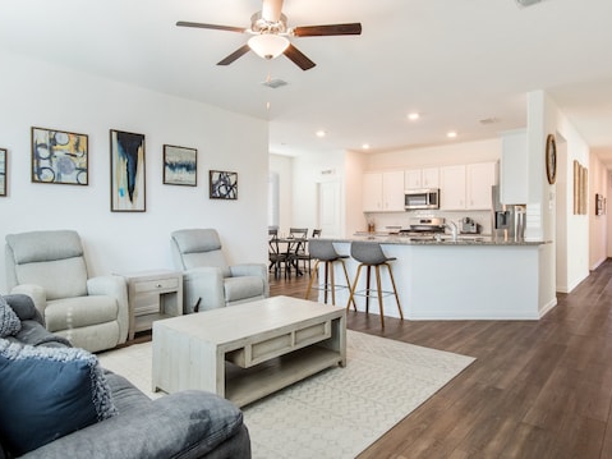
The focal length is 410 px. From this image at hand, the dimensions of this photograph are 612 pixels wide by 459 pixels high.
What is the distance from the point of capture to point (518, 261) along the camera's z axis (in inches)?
185

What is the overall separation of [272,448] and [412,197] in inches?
270

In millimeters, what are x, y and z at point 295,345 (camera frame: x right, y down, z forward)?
(-73, 750, 2631)

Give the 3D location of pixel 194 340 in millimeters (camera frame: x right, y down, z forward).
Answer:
(-627, 623, 2236)

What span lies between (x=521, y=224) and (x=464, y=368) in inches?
113

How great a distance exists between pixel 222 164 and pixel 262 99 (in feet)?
3.32

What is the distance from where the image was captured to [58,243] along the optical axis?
11.4 feet

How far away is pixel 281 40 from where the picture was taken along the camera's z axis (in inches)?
107

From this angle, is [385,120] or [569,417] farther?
[385,120]

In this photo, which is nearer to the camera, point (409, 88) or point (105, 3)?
point (105, 3)

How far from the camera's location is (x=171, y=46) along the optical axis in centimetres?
337

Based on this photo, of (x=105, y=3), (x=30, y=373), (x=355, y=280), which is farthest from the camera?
(x=355, y=280)

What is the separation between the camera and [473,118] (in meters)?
6.05

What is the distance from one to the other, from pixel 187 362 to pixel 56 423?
4.73ft

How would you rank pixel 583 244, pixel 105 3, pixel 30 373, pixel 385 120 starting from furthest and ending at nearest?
pixel 583 244
pixel 385 120
pixel 105 3
pixel 30 373

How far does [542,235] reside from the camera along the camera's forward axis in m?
5.01

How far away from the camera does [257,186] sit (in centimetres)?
581

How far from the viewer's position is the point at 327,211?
28.8 ft

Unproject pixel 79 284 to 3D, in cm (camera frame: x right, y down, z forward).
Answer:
(-201, 49, 345)

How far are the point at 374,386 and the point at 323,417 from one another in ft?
1.82

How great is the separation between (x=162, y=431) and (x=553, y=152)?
5684 millimetres

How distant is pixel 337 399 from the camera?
2.52 meters

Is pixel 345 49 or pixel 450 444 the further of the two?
pixel 345 49
